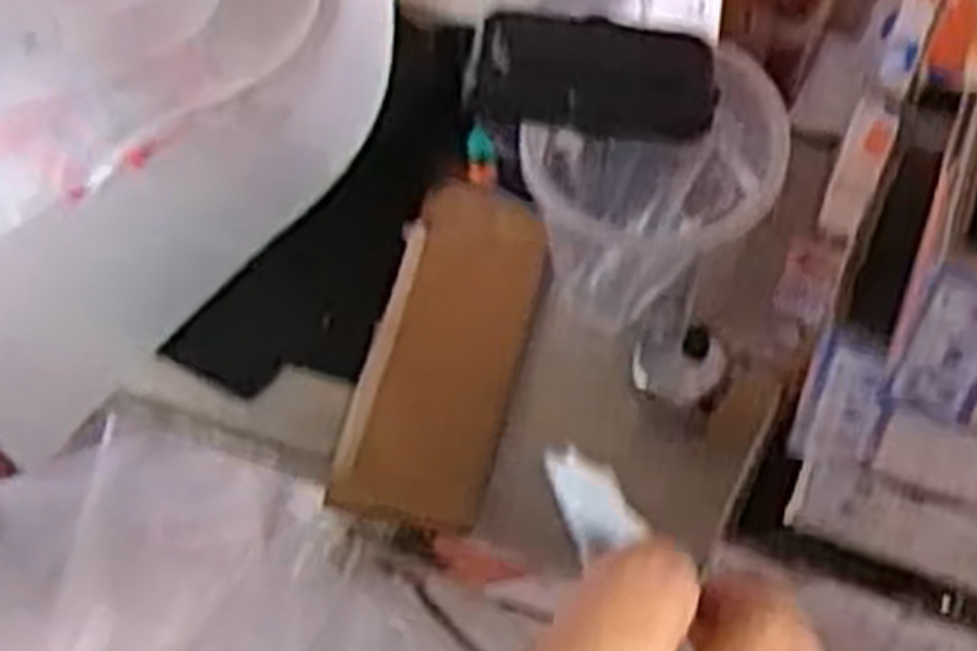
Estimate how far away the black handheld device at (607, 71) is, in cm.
61.1
